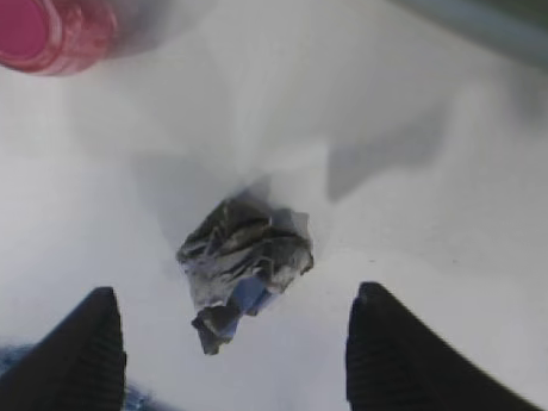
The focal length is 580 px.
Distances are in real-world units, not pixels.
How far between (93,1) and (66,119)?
35 millimetres

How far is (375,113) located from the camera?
0.15m

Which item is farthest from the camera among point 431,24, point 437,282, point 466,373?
point 437,282

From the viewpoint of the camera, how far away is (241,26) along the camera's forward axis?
0.15 metres

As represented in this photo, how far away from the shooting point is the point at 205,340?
0.509 ft

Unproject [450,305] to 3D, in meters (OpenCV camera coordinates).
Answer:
(0.050, 0.028, 0.171)

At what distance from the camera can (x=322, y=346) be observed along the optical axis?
17.6 cm

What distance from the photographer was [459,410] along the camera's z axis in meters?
0.08

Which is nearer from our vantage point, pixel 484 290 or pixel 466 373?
pixel 466 373

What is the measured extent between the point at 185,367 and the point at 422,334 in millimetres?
100

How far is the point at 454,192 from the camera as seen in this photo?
0.16m

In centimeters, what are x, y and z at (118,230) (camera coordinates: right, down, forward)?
(-4.4, 0.7, 16.5)

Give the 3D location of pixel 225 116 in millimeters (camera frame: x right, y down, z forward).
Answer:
(-13, -24, 154)

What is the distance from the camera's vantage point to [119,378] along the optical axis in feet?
0.38

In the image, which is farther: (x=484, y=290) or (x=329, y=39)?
(x=484, y=290)

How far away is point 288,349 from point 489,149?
0.08 m

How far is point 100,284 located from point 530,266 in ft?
0.40

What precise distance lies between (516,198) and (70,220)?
0.401ft

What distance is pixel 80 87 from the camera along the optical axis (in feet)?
0.50

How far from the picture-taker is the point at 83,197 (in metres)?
0.16

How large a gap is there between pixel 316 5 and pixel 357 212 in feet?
0.18

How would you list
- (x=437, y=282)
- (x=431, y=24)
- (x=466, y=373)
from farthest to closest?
(x=437, y=282), (x=431, y=24), (x=466, y=373)
